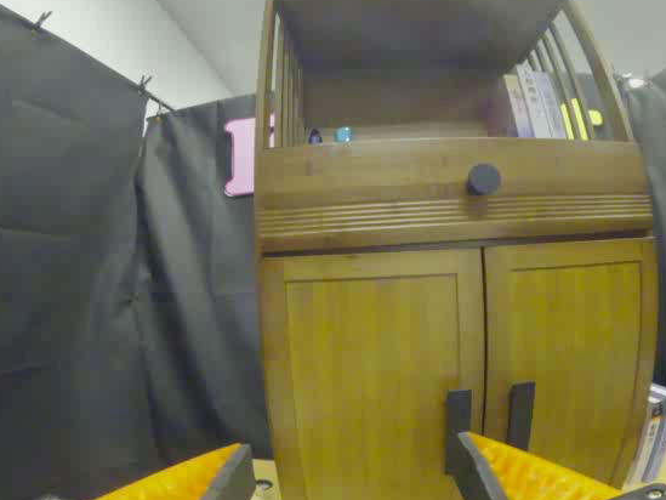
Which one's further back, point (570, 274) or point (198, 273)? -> Point (198, 273) is further.
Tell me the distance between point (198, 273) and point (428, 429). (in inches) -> It's about 35.4 inches.
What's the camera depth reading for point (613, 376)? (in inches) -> About 16.7 inches.
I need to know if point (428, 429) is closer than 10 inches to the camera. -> No
